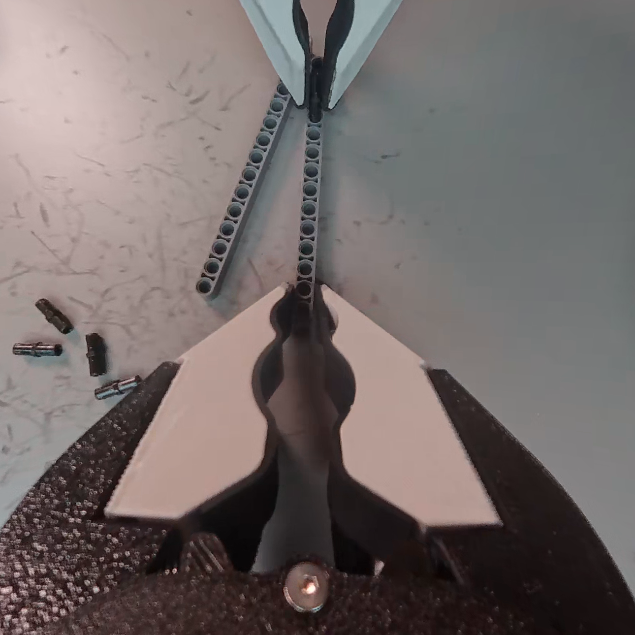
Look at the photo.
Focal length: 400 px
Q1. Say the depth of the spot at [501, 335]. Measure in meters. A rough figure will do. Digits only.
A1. 0.15

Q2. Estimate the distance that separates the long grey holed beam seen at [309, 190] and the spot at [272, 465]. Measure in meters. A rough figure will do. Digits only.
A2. 0.12

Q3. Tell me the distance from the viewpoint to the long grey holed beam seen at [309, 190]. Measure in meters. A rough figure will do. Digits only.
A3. 0.16

